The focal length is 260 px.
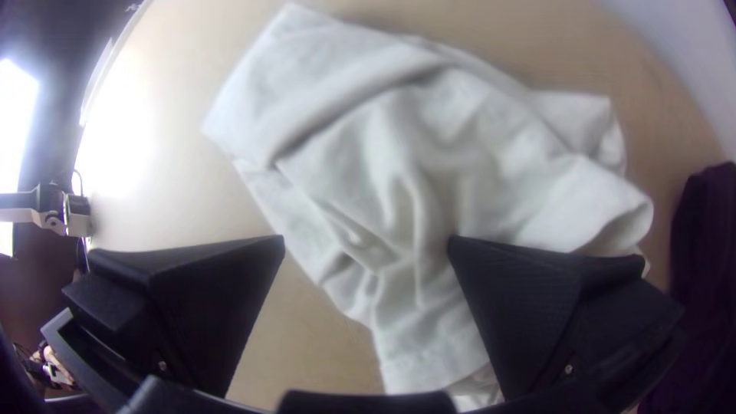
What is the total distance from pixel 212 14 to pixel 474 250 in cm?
38.8

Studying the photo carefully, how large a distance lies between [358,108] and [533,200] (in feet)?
0.283

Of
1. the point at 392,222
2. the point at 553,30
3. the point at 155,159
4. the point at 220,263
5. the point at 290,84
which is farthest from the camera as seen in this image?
the point at 155,159

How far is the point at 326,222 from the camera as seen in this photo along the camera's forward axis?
12.5 cm

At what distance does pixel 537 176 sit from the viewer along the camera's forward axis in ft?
0.300

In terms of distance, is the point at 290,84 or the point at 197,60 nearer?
the point at 290,84

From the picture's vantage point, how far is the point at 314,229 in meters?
0.153

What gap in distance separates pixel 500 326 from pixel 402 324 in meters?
0.052

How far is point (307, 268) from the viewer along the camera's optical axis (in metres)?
0.152

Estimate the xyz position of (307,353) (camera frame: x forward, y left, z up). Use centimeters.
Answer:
(16.6, 4.8, -13.7)

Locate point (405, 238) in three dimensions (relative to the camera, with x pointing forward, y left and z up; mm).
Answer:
(111, -16, -27)

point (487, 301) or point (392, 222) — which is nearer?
point (487, 301)

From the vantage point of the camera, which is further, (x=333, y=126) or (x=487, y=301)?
(x=333, y=126)

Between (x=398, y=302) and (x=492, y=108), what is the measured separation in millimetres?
95

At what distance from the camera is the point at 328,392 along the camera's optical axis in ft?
0.514

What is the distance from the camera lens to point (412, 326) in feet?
0.340

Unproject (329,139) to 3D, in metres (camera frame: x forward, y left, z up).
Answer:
(0.118, 0.018, 0.017)

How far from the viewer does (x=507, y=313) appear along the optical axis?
2.46 inches

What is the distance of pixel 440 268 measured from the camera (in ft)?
0.353

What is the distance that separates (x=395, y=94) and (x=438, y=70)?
24 mm

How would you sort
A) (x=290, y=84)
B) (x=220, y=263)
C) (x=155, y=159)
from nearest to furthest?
1. (x=220, y=263)
2. (x=290, y=84)
3. (x=155, y=159)

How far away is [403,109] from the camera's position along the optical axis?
0.111 metres

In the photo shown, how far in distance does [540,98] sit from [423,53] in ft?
0.216
